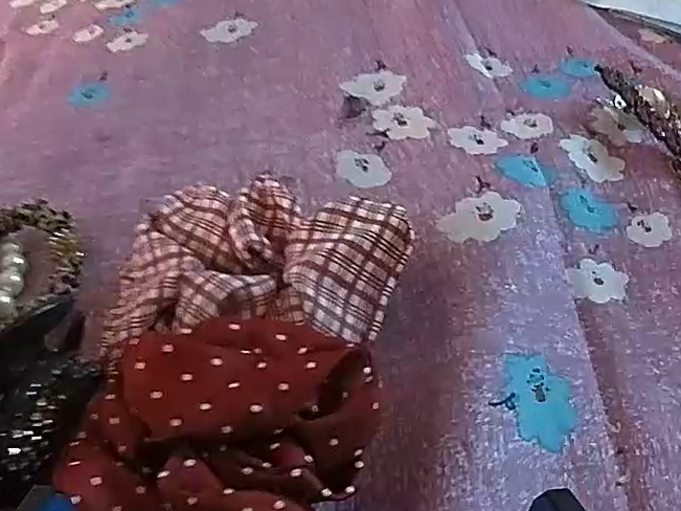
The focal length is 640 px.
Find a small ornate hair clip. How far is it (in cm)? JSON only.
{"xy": [664, 131], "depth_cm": 22.1}
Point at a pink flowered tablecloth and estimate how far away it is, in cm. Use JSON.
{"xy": [312, 13], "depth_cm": 30.1}
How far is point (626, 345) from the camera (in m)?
0.179
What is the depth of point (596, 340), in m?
0.181
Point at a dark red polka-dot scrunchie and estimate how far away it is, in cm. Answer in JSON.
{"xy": [229, 486], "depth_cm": 13.5}
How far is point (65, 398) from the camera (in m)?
0.164
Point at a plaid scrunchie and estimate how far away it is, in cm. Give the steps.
Position in the image: (269, 253)
Edges: (119, 273), (411, 252)
Span in pixels = sqrt((411 - 119)^2 + (273 - 252)^2) = 293 px
Actual span: about 8.8 cm
Depth = focal length * actual span / span in pixels = 640 * 8.8 / 293 = 19.2 cm
